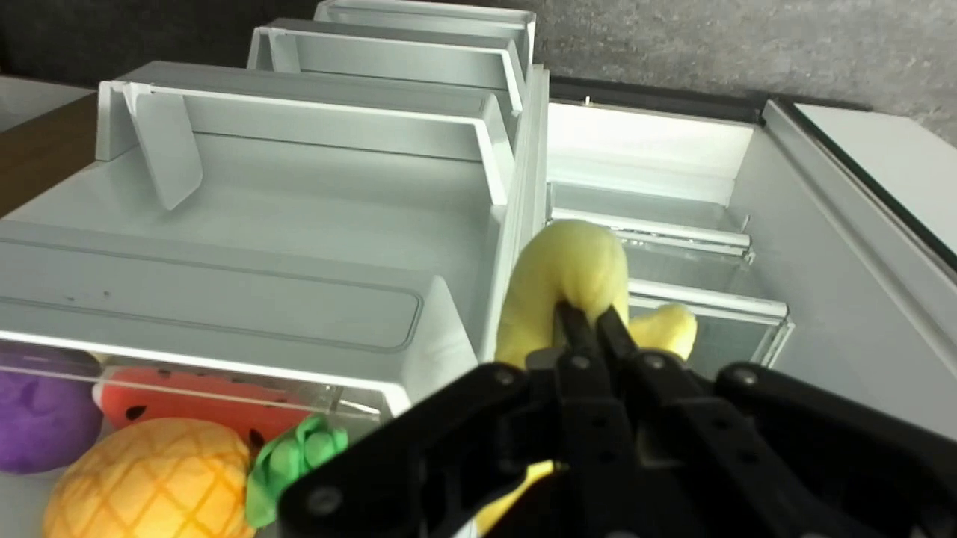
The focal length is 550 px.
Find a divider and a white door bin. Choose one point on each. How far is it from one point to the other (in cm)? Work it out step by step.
Divider: at (158, 147), depth ≈ 59.6 cm
White door bin: at (328, 127), depth ≈ 64.2 cm
Difference in the image plane ≈ 17.5 cm
Depth difference = 64.2 - 59.6 = 4.6 cm
Distance = √(difference in the image plane² + depth difference²) = √(17.5² + 4.6²) = 18.1 cm
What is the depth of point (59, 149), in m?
1.18
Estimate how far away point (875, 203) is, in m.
0.80
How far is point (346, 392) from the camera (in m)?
0.27
